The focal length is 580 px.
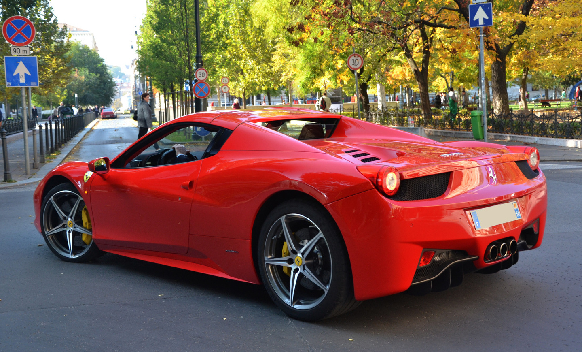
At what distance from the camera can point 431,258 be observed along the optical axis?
326 centimetres

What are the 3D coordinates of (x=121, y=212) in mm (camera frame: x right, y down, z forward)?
(-1385, 300, 4746)

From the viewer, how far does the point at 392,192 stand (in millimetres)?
3176

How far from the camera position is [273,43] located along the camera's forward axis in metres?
48.0

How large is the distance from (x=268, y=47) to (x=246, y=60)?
2.08m

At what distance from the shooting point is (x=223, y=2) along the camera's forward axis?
4919 cm

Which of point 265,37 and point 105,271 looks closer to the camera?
point 105,271

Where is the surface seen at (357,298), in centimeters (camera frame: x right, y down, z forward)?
(38, 70, 332)

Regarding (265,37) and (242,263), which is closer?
(242,263)

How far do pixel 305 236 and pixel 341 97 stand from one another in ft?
216

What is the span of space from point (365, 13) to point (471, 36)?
4630 mm

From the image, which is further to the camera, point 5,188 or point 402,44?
point 402,44

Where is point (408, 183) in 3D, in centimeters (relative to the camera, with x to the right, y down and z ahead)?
(66, 4, 326)

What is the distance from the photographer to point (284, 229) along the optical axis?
11.9ft

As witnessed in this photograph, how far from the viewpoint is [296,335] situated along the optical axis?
11.2ft

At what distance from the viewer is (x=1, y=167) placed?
15094mm

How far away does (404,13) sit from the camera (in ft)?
70.8

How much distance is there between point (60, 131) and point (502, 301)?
77.8 feet

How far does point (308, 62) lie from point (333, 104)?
21.8 metres

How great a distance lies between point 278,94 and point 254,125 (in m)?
76.7

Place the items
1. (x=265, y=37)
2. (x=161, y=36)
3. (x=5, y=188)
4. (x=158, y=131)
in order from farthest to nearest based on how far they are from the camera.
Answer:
(x=265, y=37)
(x=161, y=36)
(x=5, y=188)
(x=158, y=131)

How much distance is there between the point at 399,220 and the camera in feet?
10.3

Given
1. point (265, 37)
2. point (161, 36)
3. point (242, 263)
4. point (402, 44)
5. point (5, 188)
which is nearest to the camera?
point (242, 263)
